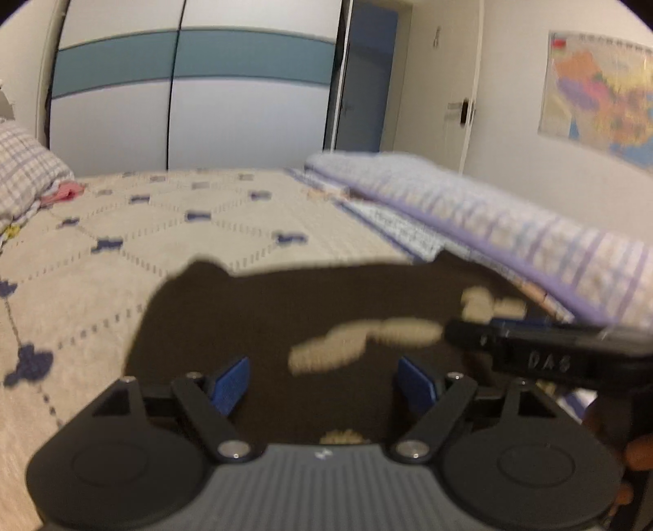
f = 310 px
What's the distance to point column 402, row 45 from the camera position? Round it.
Roughly 194 cm
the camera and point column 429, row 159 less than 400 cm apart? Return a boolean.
True
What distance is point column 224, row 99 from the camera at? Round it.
Roughly 129 cm
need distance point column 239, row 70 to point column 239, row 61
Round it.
Roughly 5 cm
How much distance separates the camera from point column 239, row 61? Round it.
Roughly 121 cm
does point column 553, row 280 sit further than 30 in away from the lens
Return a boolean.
False
